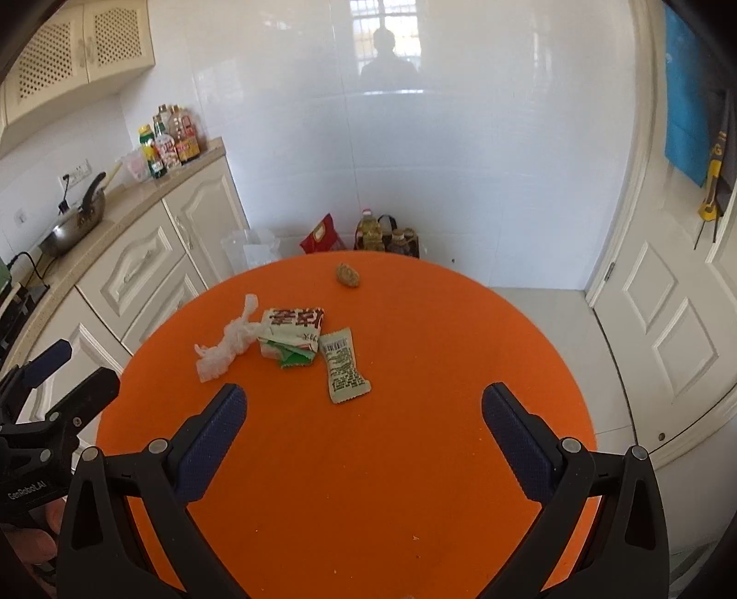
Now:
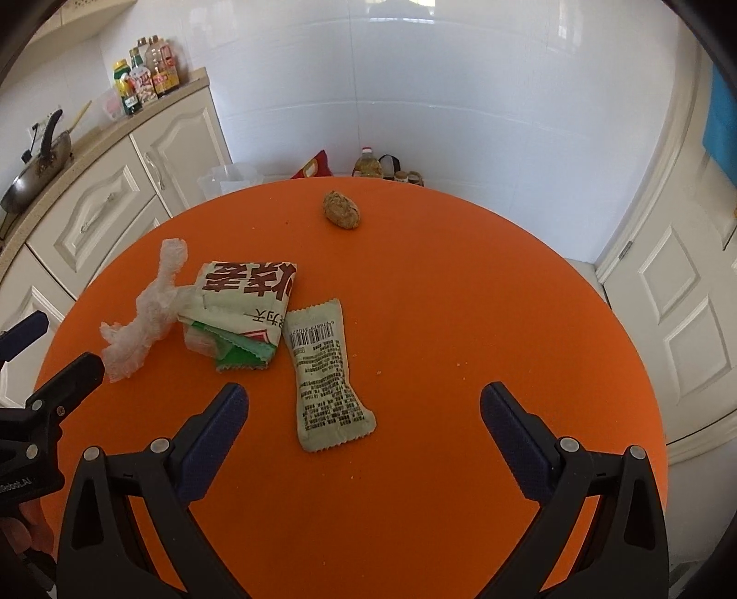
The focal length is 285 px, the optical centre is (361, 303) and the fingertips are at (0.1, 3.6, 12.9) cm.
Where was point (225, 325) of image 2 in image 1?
[286, 342]
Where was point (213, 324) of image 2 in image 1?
[279, 341]
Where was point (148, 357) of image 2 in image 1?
[231, 365]
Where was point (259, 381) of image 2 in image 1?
[306, 371]
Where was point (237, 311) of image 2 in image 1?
[292, 334]
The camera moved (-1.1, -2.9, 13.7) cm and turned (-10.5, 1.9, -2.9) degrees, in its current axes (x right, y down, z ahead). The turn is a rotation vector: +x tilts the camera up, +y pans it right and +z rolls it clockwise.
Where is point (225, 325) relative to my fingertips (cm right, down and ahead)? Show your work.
Match in image 1: (286, 342)
Lens distortion: too large to triangulate
Estimated depth: about 14.6 cm
Right of the camera: about -7.6 cm
Down from the camera: about 1.3 cm
Offset = (right, down, depth) - fingertips = (-7.6, 1.3, 14.6) - (0.1, 3.6, 12.9) = (-7.7, -2.3, 1.7) cm
Would the fingertips close on that exact spot? no
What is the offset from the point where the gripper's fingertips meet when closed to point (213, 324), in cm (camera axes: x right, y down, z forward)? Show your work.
Match in image 1: (279, 341)
Lens distortion: too large to triangulate
Estimated depth: about 14.6 cm
Right of the camera: about -8.4 cm
Down from the camera: about 1.2 cm
Offset = (right, down, depth) - fingertips = (-8.4, 1.2, 14.6) - (0.1, 3.6, 12.9) = (-8.5, -2.4, 1.7) cm
Would the fingertips close on that exact spot? no
